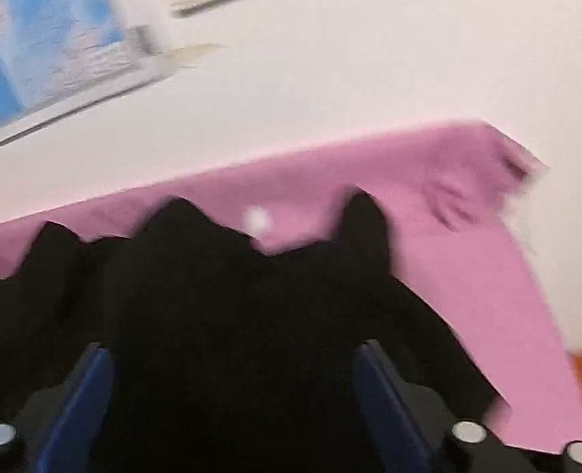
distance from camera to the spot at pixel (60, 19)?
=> Depth: 0.29 m.
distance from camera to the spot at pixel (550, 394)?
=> Depth: 0.18 m.
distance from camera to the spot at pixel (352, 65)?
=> Depth: 0.32 m.
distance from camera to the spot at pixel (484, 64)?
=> Depth: 0.31 m.
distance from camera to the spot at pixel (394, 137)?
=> Depth: 0.35 m.
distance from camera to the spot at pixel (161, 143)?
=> Depth: 0.37 m.
